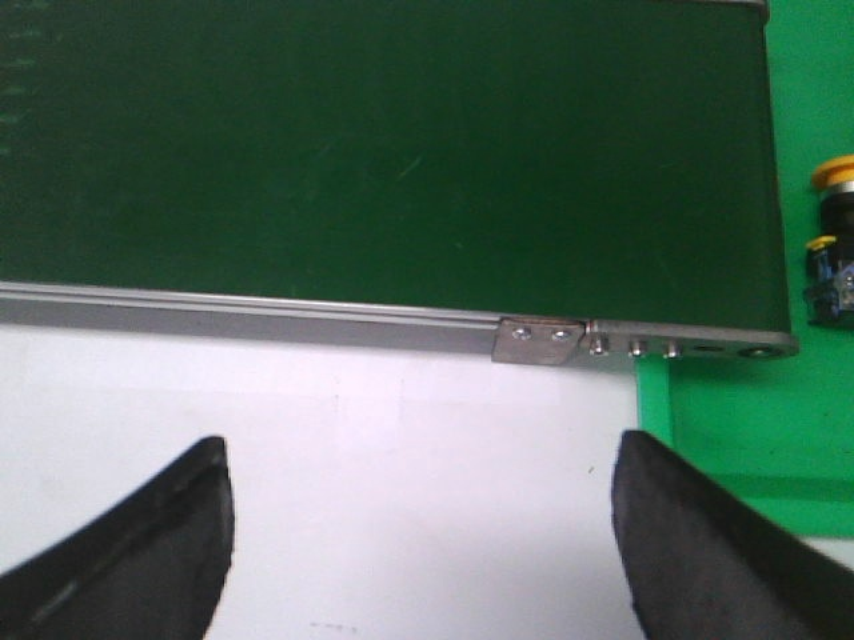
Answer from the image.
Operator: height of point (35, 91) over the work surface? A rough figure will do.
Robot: 7 cm
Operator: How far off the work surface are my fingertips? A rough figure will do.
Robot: 19 cm
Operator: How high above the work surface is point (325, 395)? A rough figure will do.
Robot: 0 cm
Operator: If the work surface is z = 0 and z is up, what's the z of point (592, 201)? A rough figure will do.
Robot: 7 cm
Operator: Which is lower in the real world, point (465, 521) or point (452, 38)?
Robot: point (465, 521)
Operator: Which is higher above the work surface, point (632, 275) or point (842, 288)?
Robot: point (632, 275)
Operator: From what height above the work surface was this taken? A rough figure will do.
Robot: 31 cm
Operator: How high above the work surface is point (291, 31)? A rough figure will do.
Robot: 7 cm
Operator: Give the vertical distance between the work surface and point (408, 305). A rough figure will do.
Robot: 7 cm
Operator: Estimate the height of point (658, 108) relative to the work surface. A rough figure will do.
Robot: 7 cm
